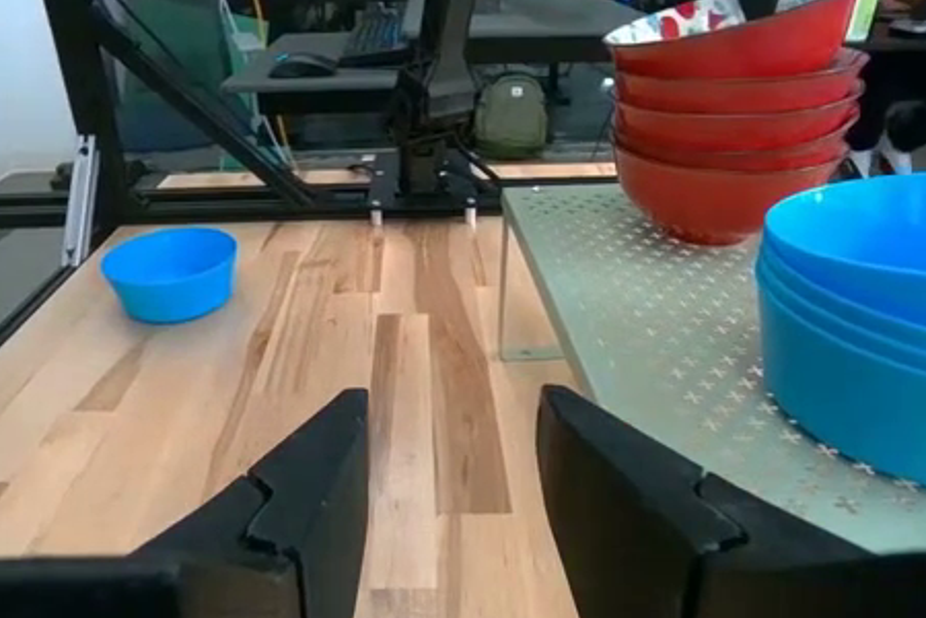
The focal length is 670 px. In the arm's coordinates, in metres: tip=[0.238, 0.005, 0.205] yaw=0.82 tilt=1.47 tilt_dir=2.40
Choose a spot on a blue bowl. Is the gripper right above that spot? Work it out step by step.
Blue bowl: pixel (912, 244)
Going straight down, the gripper lands: below the image
Gap right in the image ≈ 0.180 m
Gap up in the image ≈ 0.144 m
Image right, in the arm's axes = (cos(yaw), sin(yaw)) = (cos(0.82), sin(0.82)) = (0.682, 0.731)
Image up, in the arm's axes = (-sin(yaw), cos(yaw)) = (-0.731, 0.682)
Move = gap right · image right + gap up · image up = 0.180 · (0.682, 0.731) + 0.144 · (-0.731, 0.682) = (0.017, 0.230) m
Goal = tip + move = (0.238, 0.005) + (0.017, 0.230) = (0.255, 0.235) m
Length of the move = √(0.017² + 0.230²) = 0.231 m
Lined up (within 0.02 m)? 0.231 ≥ 0.02, so no
